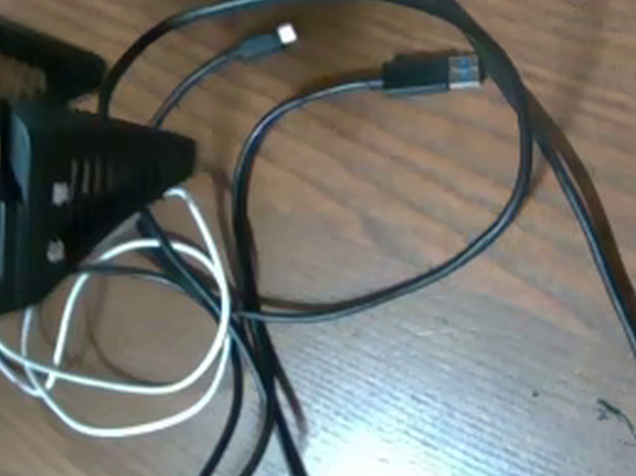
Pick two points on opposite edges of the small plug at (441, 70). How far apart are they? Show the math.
Real size ≈ 3.9 cm
Endpoints: (384, 78), (479, 66)
Size in pixels = √((479 - 384)² + (78 - 66)²) = 96 px
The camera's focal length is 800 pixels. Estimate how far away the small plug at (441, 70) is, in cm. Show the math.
Distance from the camera = focal length × real size / size in pixels = 800 × 3.9 / 96 = 32.5 cm
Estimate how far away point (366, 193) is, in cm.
34.7
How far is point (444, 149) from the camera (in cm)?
33.1
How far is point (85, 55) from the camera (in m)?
0.31
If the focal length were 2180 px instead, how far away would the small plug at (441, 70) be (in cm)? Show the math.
Distance from the camera = focal length × real size / size in pixels = 2180 × 3.9 / 96 = 88.6 cm
